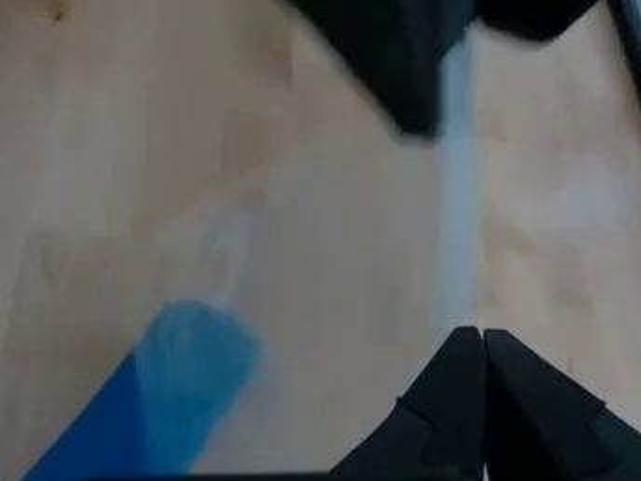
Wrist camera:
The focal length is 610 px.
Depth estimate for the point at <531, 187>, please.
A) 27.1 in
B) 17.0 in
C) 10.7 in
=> B) 17.0 in
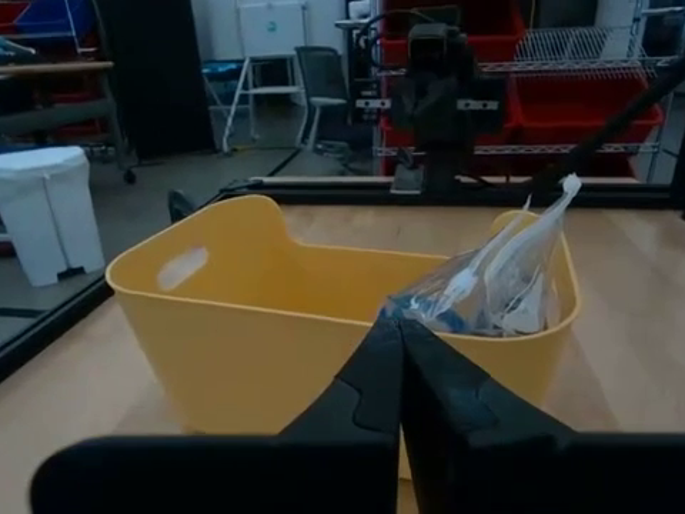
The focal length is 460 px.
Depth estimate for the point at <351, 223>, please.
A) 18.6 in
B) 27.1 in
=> B) 27.1 in
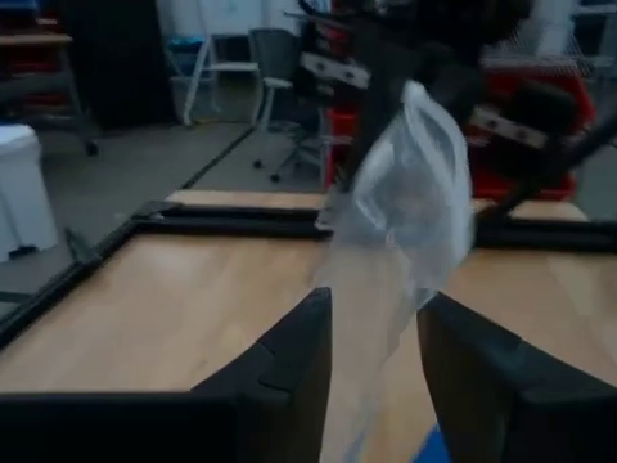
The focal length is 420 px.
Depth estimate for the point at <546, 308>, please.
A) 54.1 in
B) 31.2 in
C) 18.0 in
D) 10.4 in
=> C) 18.0 in
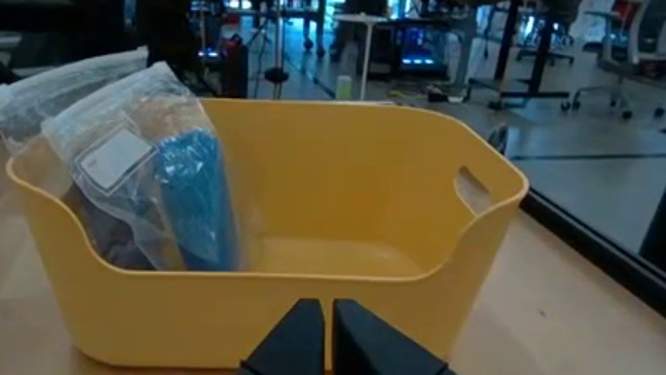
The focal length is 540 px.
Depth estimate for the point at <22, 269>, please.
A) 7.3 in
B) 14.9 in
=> B) 14.9 in
